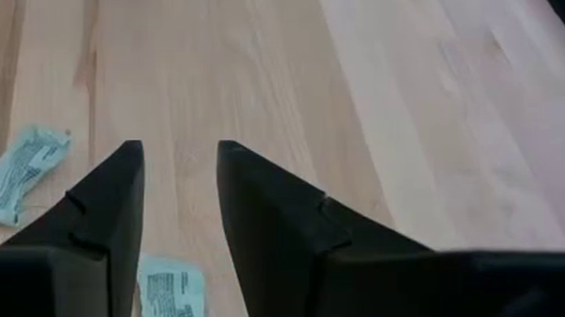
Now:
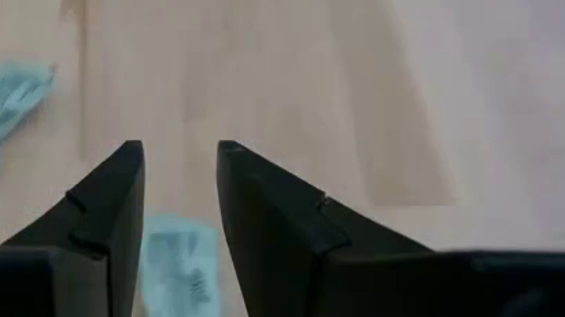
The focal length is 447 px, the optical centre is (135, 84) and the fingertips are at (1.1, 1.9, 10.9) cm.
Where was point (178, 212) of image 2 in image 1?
[172, 255]
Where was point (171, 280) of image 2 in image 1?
[165, 313]
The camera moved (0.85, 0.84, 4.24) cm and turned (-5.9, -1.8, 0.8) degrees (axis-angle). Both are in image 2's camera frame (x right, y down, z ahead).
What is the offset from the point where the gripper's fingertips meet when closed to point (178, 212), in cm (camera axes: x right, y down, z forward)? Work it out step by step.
In image 1: (172, 255)
Lens distortion: small
Without the rotation = (172, 255) rotated by (5.9, 1.8, -0.8) degrees = (187, 204)
Parallax in x = 187 - 178 = 9 px, too small to triangulate
Depth by eye ~ 18.9 cm
Right of the camera = (x - centre x) * depth / focal length = (178 - 135) * 18.9 / 447 = 1.8 cm
Down from the camera = (y - centre y) * depth / focal length = (212 - 84) * 18.9 / 447 = 5.4 cm
Offset = (right, down, depth) - fingertips = (1.8, 5.4, 18.9) - (1.1, 1.9, 10.9) = (0.7, 3.5, 8.0) cm
If I closed now, would that point be between the fingertips? no
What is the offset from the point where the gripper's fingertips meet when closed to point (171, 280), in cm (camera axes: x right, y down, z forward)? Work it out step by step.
In image 1: (165, 313)
Lens distortion: small
Without the rotation = (165, 313) rotated by (5.9, 1.8, -0.8) degrees = (180, 258)
Parallax in y = 258 - 280 = -22 px
Pixels from centre = 258 - 84 = 174 px
Depth = (focal length * move down - pixels from centre * move ahead) / parallax = (447 * 0.84 - 174 * 4.24) / (-22) = (375.48 - 737.76) / (-22) = -362.28 / (-22) = 16.5 cm
Right of the camera = (x - centre x) * depth / focal length = (171 - 135) * 16.5 / 447 = 1.3 cm
Down from the camera = (y - centre y) * depth / focal length = (280 - 84) * 16.5 / 447 = 7.2 cm
Offset = (right, down, depth) - fingertips = (1.3, 7.2, 16.5) - (1.1, 1.9, 10.9) = (0.2, 5.3, 5.6) cm
If I closed now, would that point be between the fingertips? no
